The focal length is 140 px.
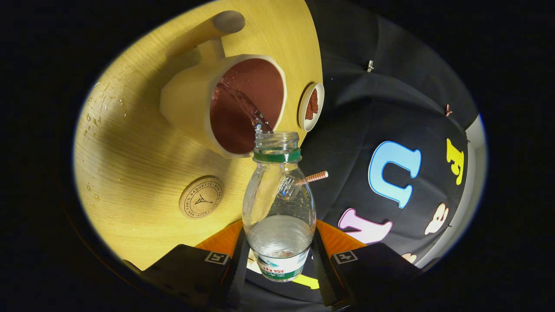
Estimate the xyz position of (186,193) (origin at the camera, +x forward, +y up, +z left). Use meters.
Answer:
(0.185, -0.057, 0.150)

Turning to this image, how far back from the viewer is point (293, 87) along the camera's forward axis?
1.139 feet

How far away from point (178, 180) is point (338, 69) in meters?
0.98

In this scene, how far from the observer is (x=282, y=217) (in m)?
0.09

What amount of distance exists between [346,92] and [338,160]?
476 mm

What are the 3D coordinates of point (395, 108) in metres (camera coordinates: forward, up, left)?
(0.562, 0.357, -0.662)

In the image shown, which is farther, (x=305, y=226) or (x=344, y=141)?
(x=344, y=141)

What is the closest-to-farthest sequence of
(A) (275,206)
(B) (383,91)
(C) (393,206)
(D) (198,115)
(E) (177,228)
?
(D) (198,115)
(A) (275,206)
(E) (177,228)
(C) (393,206)
(B) (383,91)

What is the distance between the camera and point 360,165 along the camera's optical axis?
0.56m

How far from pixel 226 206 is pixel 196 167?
0.15m

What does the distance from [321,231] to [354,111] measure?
0.73m

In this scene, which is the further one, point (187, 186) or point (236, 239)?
point (187, 186)

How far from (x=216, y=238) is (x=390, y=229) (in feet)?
2.38

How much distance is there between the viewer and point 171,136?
139 millimetres

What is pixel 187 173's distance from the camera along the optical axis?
0.596 feet

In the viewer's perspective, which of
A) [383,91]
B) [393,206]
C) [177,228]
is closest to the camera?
[177,228]

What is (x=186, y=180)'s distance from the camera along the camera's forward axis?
18.2 centimetres

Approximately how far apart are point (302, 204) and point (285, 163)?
3.5cm

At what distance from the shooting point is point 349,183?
55.1 centimetres

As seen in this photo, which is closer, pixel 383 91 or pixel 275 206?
pixel 275 206

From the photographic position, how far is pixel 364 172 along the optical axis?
1.787 feet

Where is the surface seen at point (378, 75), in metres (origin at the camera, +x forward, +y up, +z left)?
(0.552, 0.616, -0.600)

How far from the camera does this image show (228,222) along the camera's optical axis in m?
0.32
